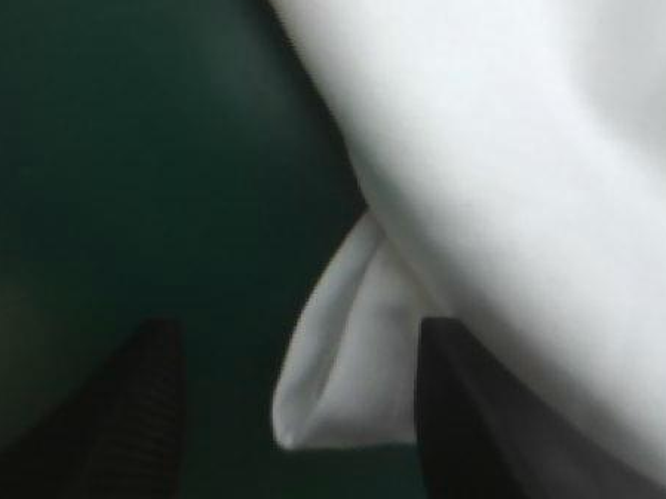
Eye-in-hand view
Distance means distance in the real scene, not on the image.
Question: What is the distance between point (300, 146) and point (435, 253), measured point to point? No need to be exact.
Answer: ~3 cm

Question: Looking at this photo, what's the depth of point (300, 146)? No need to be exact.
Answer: The depth is 13 cm.

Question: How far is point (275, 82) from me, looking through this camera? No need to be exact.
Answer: It's roughly 13 cm from the lens.

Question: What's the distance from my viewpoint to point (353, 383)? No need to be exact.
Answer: Estimated at 14 cm.

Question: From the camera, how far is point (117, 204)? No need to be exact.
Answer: Depth: 13 cm.

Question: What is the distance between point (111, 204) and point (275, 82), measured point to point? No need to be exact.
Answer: ~4 cm

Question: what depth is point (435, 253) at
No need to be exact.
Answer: 12 cm or so.

